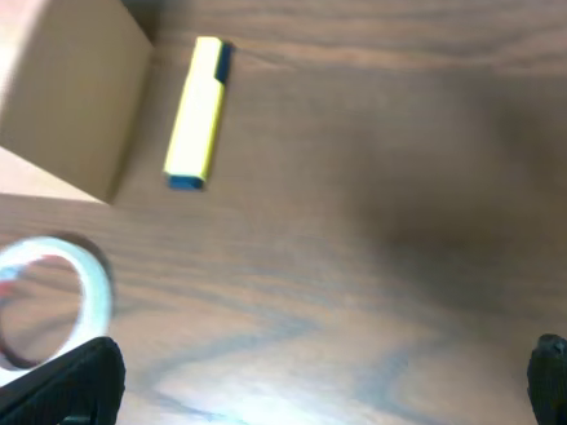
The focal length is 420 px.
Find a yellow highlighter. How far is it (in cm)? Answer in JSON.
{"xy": [198, 115], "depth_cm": 29.3}
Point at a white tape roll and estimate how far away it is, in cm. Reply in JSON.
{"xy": [39, 248], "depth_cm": 28.2}
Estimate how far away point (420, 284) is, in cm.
25.4
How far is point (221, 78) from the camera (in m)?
0.30
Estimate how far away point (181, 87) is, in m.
0.32
